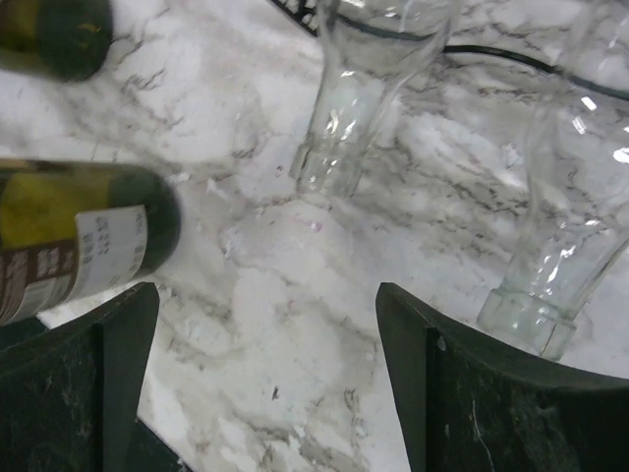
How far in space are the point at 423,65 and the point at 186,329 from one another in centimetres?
20.8

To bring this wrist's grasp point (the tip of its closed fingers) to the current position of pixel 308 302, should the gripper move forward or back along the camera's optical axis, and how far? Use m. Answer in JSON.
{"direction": "forward", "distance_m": 0.095}

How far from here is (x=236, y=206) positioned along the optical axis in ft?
0.82

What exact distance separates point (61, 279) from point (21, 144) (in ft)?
0.60

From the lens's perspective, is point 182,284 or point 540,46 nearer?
point 540,46

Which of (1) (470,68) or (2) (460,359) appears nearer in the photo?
(2) (460,359)

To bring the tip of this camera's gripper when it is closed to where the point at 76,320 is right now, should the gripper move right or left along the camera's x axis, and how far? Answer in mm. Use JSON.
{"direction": "left", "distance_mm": 44}

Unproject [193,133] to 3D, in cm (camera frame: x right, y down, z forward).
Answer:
(-7.3, -6.2, 25.3)

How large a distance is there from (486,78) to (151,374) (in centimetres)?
27.0

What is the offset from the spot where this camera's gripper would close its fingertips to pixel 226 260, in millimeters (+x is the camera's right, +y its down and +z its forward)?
(-38, -5, 108)

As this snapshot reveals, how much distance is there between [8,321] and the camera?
16.9 centimetres

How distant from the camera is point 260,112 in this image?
0.24 m

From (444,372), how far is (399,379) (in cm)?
3.7

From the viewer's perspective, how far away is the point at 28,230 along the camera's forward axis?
164 mm

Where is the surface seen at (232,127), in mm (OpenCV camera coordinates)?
(-48, -63, 244)

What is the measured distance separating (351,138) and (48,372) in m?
0.18

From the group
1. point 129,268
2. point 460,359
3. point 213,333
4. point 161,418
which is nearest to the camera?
point 460,359

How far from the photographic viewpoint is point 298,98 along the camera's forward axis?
0.753 feet

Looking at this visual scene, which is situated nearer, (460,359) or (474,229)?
(460,359)

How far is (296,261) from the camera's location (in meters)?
0.24

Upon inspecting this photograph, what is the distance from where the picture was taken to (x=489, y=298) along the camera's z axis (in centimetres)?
21.1

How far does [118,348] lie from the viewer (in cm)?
10.8

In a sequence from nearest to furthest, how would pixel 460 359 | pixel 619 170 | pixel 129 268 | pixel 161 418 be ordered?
pixel 460 359, pixel 619 170, pixel 129 268, pixel 161 418

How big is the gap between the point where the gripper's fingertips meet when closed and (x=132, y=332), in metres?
0.05

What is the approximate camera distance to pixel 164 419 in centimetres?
28.9

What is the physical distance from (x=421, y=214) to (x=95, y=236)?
159 mm

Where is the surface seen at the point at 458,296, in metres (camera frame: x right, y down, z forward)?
(0.071, 0.030, 0.217)
